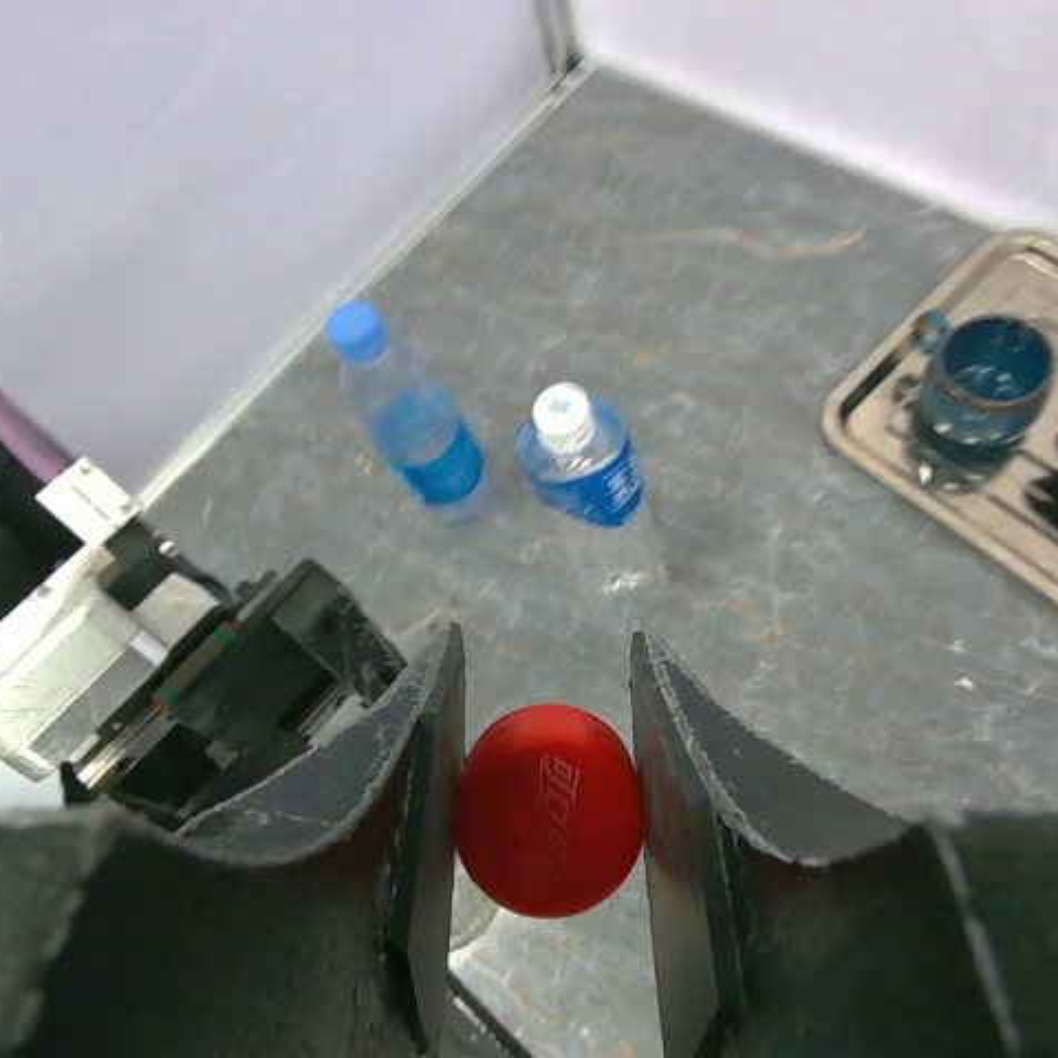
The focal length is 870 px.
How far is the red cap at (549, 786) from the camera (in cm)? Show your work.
Physical size ≈ 3.0 cm
Edges: (549, 704), (549, 918)
Size in pixels = 918 − 704 = 214 px
Depth = focal length × physical size ÷ size in pixels = 870 × 3.0 ÷ 214 = 12.2 cm
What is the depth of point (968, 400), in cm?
57.9
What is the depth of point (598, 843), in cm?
12.2
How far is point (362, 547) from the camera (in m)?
0.687
